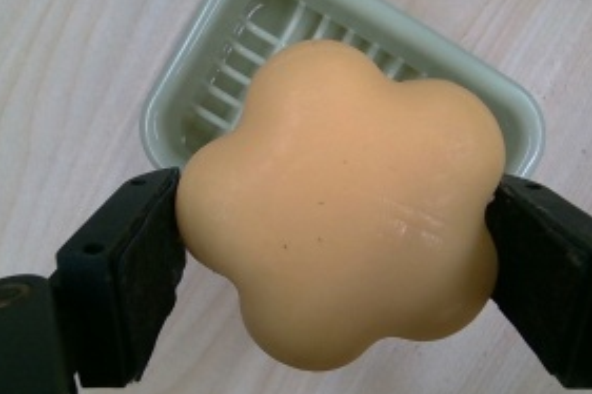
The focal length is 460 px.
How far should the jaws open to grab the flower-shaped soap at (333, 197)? About 5.9 cm
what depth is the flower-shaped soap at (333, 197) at About 7.4 cm
